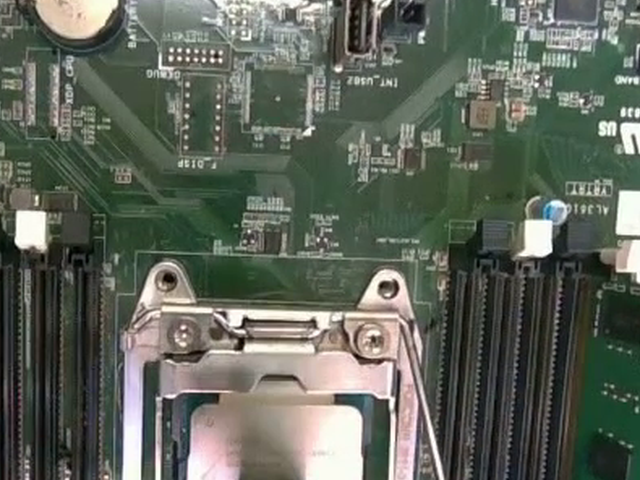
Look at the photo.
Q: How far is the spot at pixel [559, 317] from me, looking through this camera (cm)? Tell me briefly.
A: The distance between the lens and the spot at pixel [559, 317] is 17 centimeters.
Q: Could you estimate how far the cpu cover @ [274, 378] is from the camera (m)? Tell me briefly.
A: Measured from the camera, the cpu cover @ [274, 378] is 0.16 meters away.
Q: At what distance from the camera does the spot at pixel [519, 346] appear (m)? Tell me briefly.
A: The range from the camera to the spot at pixel [519, 346] is 0.17 meters.
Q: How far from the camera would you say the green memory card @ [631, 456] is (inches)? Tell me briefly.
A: In camera coordinates, the green memory card @ [631, 456] has a depth of 6 inches.
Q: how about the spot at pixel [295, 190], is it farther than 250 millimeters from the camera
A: no
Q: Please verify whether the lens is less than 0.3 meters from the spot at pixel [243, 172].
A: yes
